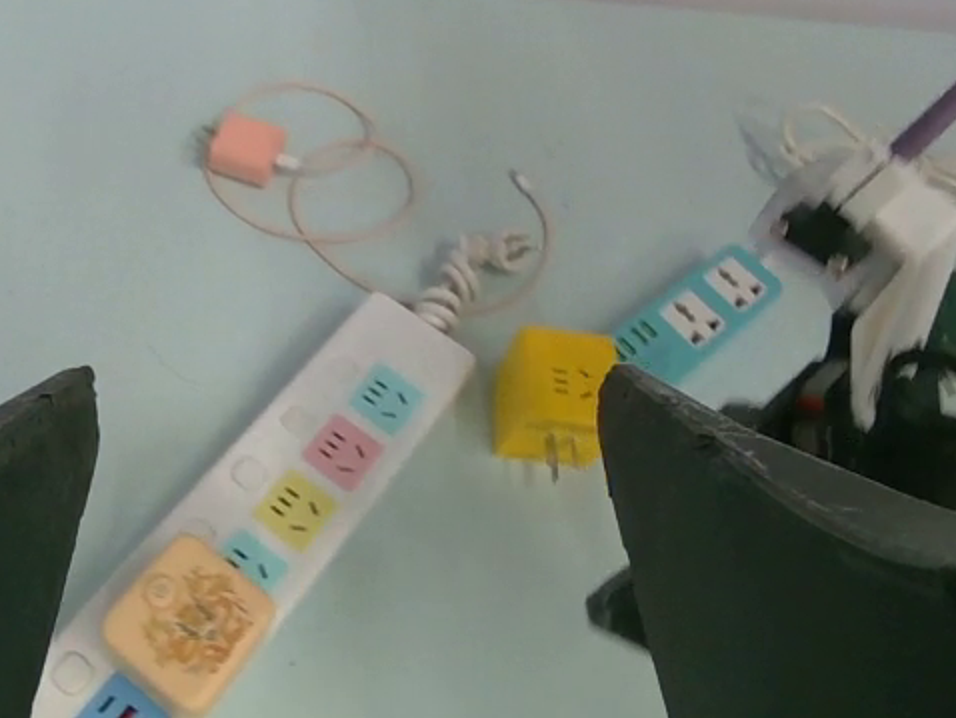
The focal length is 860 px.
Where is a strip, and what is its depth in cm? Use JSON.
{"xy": [347, 387], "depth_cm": 49.4}
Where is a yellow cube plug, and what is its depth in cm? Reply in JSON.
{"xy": [555, 393], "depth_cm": 47.7}
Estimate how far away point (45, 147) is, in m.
0.599
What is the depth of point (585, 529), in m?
0.497
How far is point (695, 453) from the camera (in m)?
0.107
